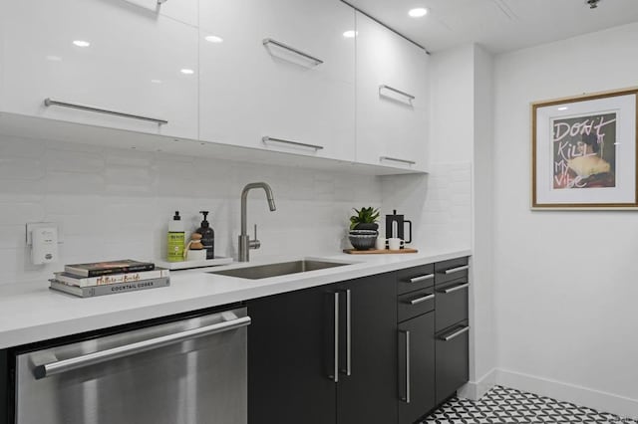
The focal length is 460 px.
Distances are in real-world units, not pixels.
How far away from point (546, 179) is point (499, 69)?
2.83 feet

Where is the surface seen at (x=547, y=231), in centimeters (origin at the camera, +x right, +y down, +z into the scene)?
(153, 13, 307)

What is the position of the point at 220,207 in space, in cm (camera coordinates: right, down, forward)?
(-50, -2, 232)

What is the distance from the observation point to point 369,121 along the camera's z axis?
2.62 meters

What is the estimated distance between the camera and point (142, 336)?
1.22m

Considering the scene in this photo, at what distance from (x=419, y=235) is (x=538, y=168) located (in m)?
0.91

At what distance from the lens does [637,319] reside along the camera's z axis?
2.76m

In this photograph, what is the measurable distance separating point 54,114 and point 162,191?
2.43 ft

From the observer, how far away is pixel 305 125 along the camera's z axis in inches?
86.3

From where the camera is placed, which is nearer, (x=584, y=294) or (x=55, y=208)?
(x=55, y=208)

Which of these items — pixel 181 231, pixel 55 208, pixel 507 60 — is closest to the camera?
pixel 55 208

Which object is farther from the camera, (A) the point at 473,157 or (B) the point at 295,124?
(A) the point at 473,157

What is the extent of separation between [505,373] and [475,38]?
7.52 ft

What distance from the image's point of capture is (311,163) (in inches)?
100

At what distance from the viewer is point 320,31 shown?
2.25 meters

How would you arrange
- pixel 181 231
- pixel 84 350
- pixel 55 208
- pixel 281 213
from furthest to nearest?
pixel 281 213 > pixel 181 231 > pixel 55 208 > pixel 84 350

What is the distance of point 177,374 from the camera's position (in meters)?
1.31

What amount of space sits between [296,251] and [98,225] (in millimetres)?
1167

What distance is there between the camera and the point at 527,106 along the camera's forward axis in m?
3.15

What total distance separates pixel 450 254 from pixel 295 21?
1576mm

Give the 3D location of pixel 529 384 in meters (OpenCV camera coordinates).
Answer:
(1.43, 1.17, 3.11)

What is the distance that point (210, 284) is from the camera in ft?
5.22
